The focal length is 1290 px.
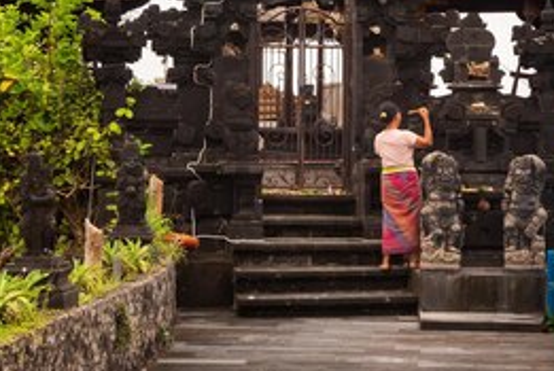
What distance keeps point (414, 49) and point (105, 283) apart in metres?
6.96

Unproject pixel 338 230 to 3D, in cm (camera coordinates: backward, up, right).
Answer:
(-1621, -56, 78)

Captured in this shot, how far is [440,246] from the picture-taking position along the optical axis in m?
13.7

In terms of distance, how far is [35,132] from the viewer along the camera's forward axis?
1458 centimetres

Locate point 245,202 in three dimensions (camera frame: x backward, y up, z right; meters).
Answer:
(-15.96, -0.21, -0.39)

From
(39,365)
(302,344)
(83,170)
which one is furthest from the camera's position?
(83,170)

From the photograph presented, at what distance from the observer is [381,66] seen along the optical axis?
16.9 m

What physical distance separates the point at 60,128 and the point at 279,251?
9.63 feet

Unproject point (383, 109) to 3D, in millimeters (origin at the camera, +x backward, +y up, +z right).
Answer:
(-14441, 860, 1194)

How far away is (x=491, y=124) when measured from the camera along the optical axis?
54.1 ft

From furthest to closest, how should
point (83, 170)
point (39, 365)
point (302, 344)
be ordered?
1. point (83, 170)
2. point (302, 344)
3. point (39, 365)

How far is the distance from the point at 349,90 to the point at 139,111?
296cm

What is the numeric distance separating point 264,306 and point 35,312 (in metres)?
5.56

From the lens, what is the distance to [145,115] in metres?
16.4

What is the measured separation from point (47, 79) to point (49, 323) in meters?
6.50

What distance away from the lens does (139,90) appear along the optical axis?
16.5 meters

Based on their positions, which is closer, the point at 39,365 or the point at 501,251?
the point at 39,365

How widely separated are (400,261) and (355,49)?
3.13 meters

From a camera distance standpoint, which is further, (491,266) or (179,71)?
(179,71)

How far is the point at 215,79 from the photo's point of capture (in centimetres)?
1661

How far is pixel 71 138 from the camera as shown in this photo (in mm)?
15042

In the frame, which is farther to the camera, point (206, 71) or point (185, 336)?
point (206, 71)

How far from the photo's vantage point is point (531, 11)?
72.2 ft
